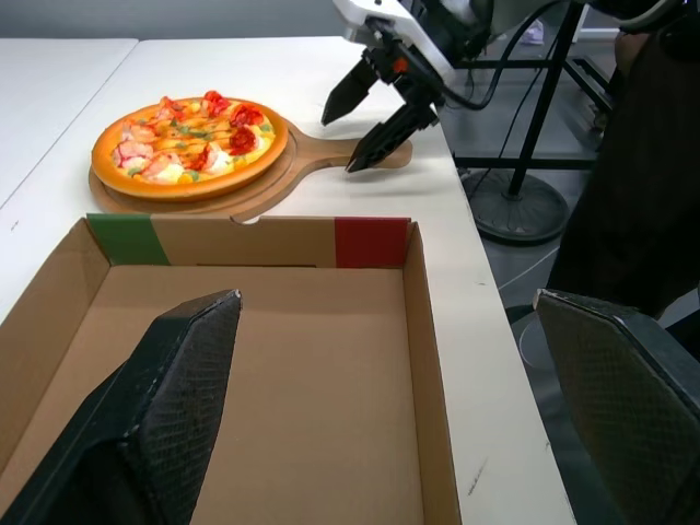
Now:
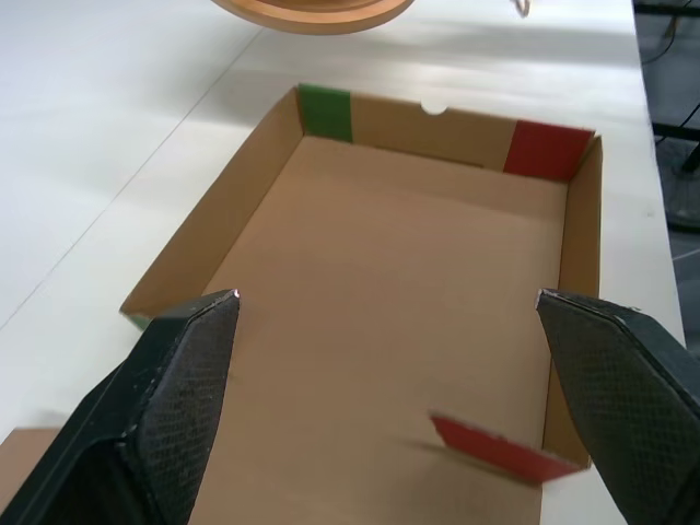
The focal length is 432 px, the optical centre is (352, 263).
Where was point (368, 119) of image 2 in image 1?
[179, 240]
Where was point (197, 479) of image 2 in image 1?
on the gripper
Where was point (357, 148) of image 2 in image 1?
[176, 269]
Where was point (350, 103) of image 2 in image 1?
[153, 226]
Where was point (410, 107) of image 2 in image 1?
[220, 222]
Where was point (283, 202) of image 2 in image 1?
[92, 358]
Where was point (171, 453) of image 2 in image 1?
on the gripper
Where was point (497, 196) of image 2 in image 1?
[335, 295]
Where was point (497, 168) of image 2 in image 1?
[330, 266]
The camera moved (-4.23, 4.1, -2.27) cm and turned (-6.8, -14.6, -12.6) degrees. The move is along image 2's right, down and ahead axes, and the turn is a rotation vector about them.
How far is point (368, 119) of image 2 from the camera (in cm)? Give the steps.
Same point in image 1: (179, 240)
Lens distortion: small
Corrected for the turn = (179, 240) rotated by (6.8, 14.6, 12.6) degrees = (309, 167)
Shift in x = 309 - 368 = -59 px
Pixels from centre = 309 - 352 = -43 px
Depth = (focal length * move right - pixels from centre * move ahead) / shift = (432 * (-4.23) - (-43) * (-2.27)) / (-59) = (-1827.36 - 97.61) / (-59) = -1924.97 / (-59) = 32.6 cm
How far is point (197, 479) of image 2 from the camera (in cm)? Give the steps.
Same point in image 1: it moves with the camera, so can't triangulate
Depth by eye ~ 7.2 cm
